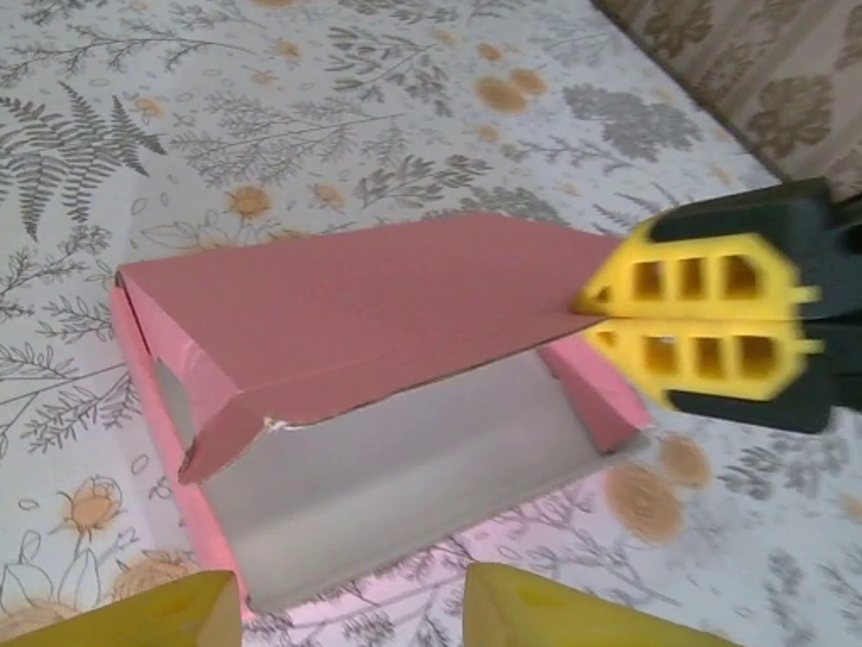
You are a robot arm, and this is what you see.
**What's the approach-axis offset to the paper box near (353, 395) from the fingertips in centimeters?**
About 5.9 cm.

